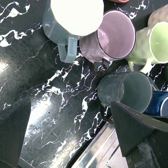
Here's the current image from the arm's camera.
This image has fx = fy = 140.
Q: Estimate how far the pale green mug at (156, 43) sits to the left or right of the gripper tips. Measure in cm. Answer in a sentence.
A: Compared with the fingertips, the pale green mug at (156, 43) sits off to the side by 20.3 centimeters right.
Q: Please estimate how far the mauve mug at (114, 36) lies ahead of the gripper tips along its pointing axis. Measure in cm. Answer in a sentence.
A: The remaining forward travel before the fingers are even with the mauve mug at (114, 36) is 19.7 centimeters.
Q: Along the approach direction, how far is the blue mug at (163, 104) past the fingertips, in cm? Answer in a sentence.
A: The fingertips would come level with the blue mug at (163, 104) after a forward move of 8.3 centimeters.
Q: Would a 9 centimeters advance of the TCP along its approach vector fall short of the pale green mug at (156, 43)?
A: yes
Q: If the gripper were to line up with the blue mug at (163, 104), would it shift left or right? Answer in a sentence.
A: Horizontally, the blue mug at (163, 104) is offset from the gripper to the right.
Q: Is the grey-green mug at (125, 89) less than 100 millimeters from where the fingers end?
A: no
